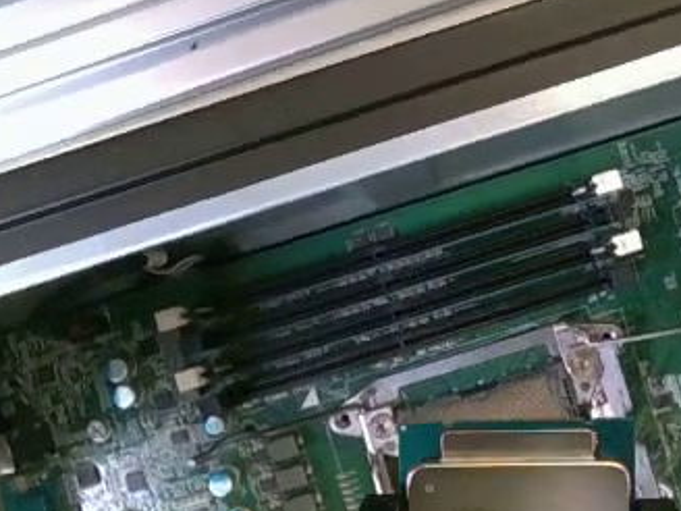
Query: What depth would a depth sensor at the camera report for the socket at (571,370)?
Result: 10.3 inches.
Query: in the picture how much farther away the surface at (36,460) is than the surface at (451,142)
Result: 6.4 inches.
Query: Depth estimate for the surface at (48,206), please.
Result: 5.4 inches.
Query: Next: depth of the surface at (636,163) minus depth of the surface at (636,32).
Result: 5.7 inches.
